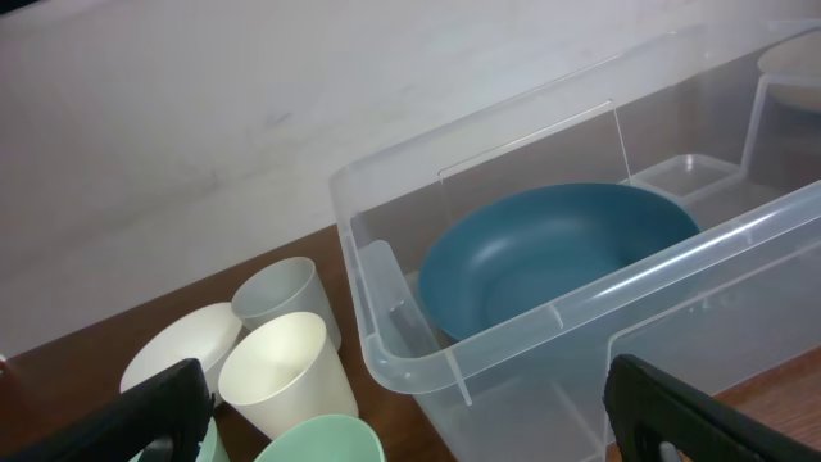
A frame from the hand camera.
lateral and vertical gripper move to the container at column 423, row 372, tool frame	Right by 0.5 cm; down by 3.8 cm.
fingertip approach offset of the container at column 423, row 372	4.0 cm.
